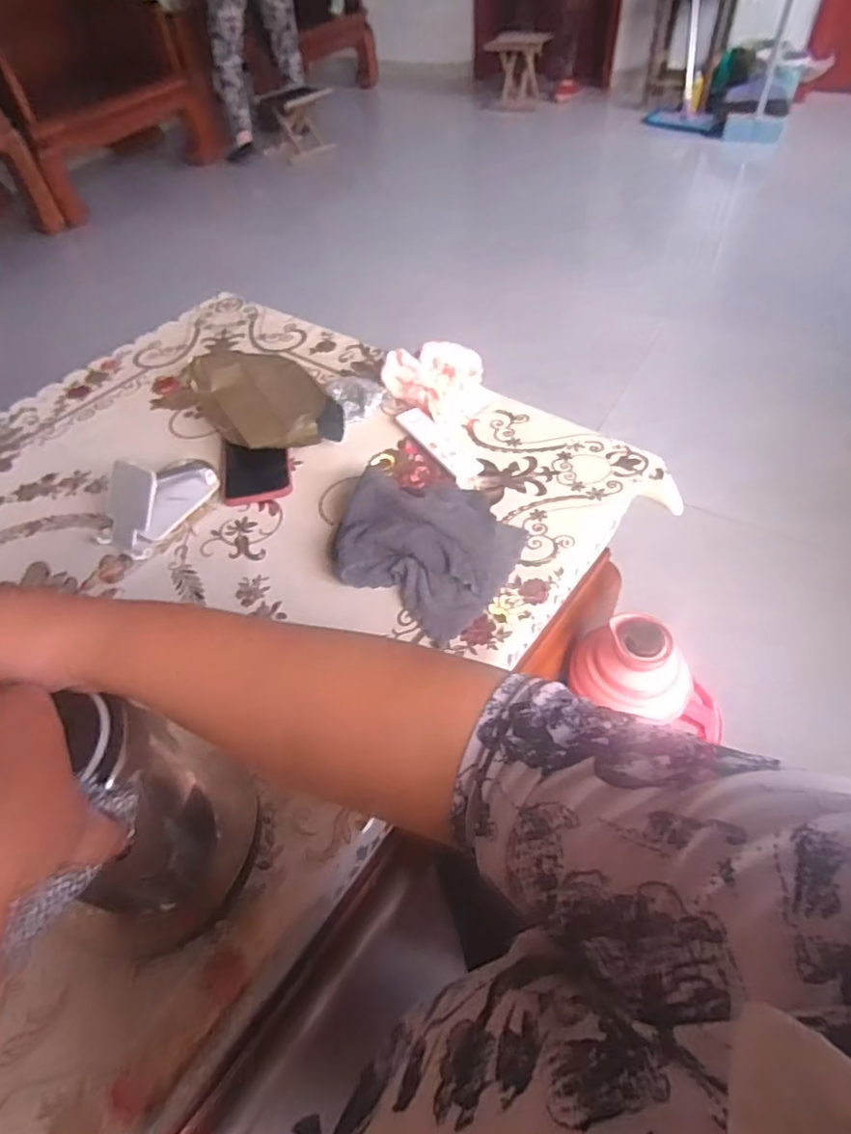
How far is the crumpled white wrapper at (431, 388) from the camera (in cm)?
78.1
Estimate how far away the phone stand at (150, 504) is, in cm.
66.3
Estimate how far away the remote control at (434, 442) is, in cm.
72.5
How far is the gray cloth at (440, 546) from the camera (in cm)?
61.1
